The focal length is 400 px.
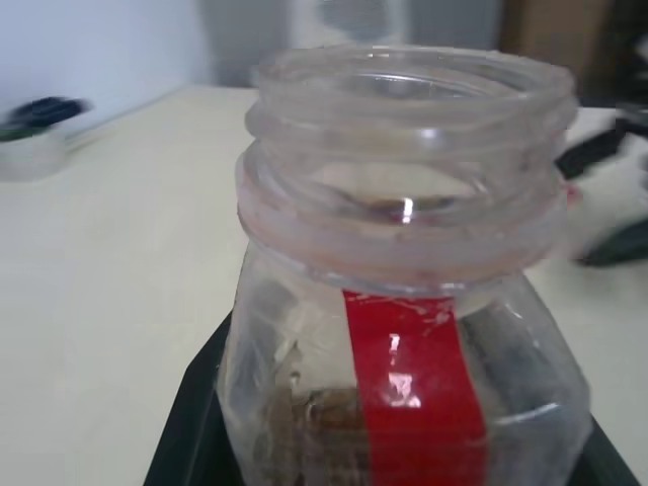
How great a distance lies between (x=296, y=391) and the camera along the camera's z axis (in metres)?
0.076

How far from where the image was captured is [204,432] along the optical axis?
62mm

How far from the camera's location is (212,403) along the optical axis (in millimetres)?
66

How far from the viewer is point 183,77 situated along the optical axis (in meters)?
0.855

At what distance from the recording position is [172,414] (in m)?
0.070

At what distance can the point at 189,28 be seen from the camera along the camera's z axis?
33.17 inches

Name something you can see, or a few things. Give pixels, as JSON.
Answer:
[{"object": "bottle", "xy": [404, 305]}]

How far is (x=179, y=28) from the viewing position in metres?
0.823
